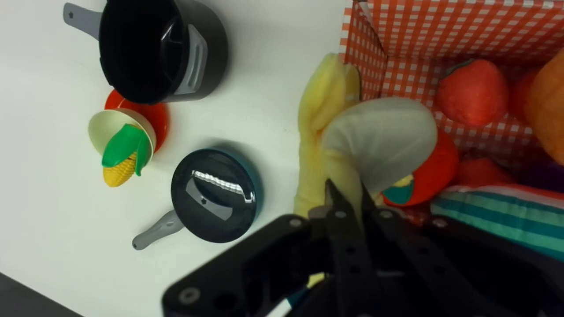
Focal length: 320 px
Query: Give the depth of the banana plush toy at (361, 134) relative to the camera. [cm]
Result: About 15.2cm.
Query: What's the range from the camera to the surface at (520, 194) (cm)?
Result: About 21.7cm.
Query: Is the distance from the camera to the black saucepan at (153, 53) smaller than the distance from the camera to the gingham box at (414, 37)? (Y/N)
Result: N.
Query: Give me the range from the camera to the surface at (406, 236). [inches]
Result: About 4.2in.
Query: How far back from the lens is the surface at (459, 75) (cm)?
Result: About 27.0cm.
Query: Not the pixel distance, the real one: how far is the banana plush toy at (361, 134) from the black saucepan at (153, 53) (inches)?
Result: About 12.6in.
